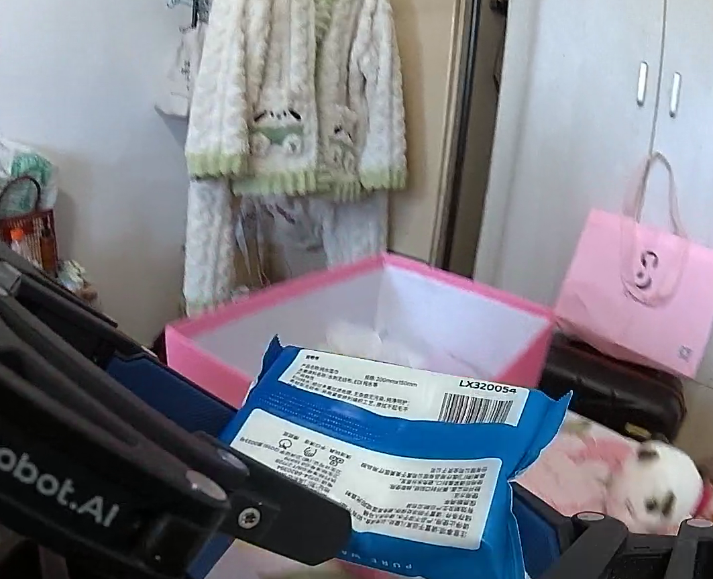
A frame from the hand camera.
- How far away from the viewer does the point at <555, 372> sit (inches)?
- 35.3 in.
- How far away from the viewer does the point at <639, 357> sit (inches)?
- 33.2 in.
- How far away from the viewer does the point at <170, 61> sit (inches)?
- 55.6 in.
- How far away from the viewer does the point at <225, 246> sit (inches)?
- 43.9 in.
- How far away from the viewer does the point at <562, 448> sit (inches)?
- 16.8 in.
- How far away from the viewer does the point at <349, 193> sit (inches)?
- 48.7 in.
